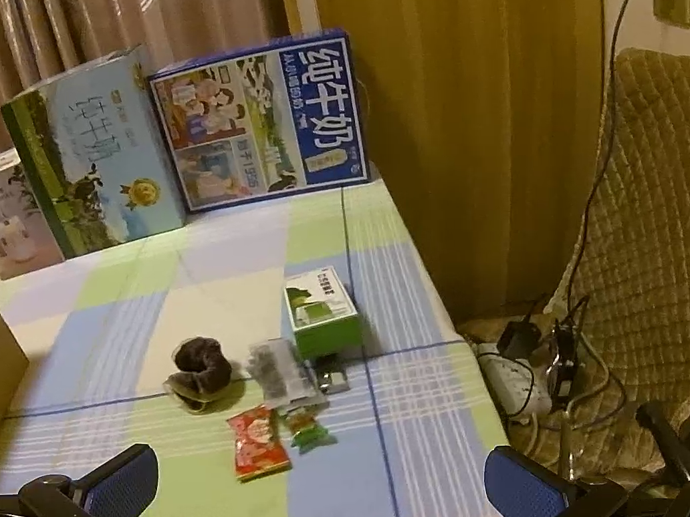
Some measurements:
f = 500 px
If the cardboard box at x=87, y=137 were used as a stand-in for the size of the green box at x=324, y=318, would that underestimate or overestimate the size of the green box at x=324, y=318?
Overestimate.
Should the robot plan a narrower path for the cardboard box at x=87, y=137 than for the green box at x=324, y=318?
No.
